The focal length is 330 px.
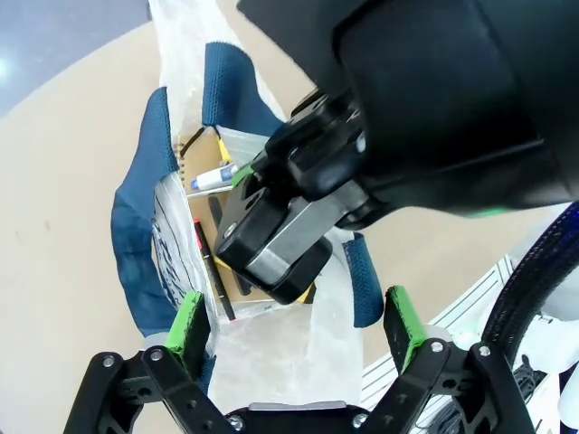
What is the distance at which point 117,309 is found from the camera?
15.03 inches

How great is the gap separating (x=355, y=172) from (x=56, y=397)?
546mm

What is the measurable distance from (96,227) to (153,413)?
274mm

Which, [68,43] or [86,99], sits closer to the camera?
[86,99]

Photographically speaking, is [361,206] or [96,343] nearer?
[361,206]

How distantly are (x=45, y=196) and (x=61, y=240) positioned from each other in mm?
66

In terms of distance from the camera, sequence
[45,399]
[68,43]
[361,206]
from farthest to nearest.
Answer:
[68,43] > [45,399] > [361,206]

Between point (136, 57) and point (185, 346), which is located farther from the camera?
point (136, 57)

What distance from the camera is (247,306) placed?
402mm

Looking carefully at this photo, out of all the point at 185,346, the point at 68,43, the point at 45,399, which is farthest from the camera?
the point at 68,43

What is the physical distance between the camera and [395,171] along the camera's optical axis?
0.207 ft

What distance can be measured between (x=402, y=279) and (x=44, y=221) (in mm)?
510

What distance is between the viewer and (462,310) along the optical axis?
24.79 inches

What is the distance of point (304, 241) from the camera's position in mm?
86

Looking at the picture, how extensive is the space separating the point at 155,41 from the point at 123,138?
0.148 m

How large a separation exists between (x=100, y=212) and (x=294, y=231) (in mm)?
382

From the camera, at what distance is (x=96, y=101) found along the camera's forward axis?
14.69 inches

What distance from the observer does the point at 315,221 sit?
83mm

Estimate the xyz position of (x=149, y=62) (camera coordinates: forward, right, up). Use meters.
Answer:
(0.386, -0.191, 0.217)

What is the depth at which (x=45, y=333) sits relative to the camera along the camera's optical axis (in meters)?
0.360

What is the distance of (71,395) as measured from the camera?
1.197ft

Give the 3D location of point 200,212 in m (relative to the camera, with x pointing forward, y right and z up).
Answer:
(0.396, -0.109, 0.012)

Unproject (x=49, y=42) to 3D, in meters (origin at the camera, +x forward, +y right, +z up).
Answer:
(1.145, -1.195, 0.891)
